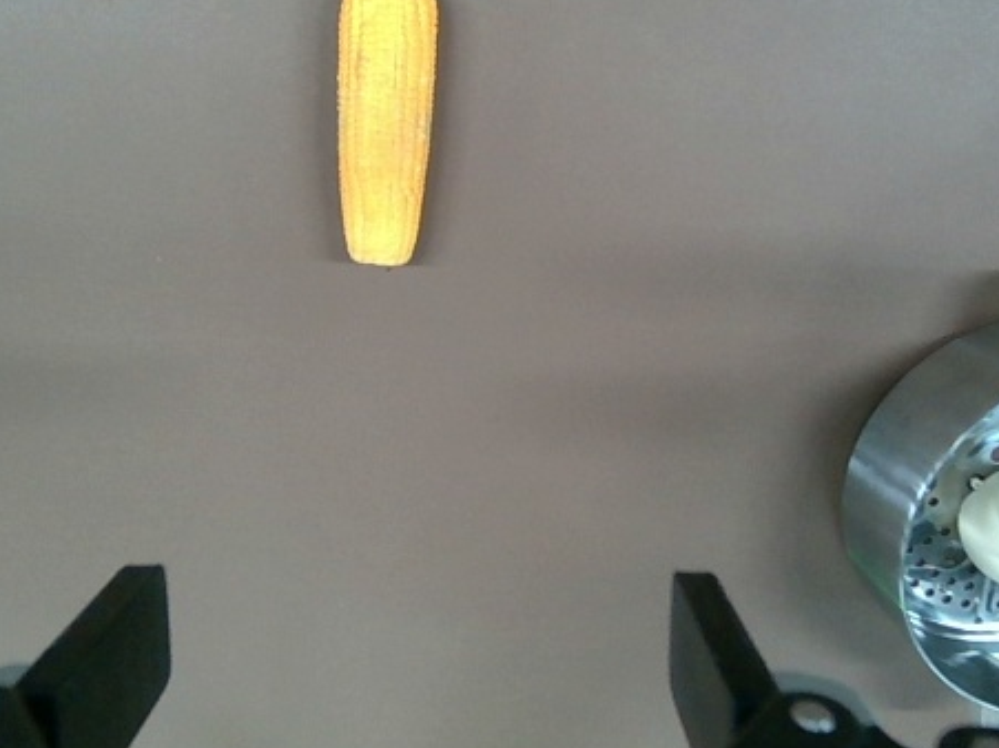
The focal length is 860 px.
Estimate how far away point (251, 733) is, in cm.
58.5
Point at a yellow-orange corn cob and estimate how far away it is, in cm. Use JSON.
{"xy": [386, 9], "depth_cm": 43.2}
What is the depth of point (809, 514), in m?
0.57
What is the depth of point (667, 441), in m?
0.55
